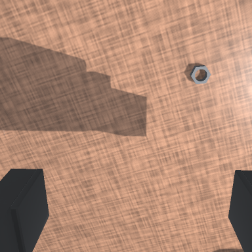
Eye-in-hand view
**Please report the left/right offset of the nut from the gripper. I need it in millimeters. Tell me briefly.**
38 mm to the right, approximately.

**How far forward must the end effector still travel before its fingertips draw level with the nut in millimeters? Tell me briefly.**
It's 61 mm.

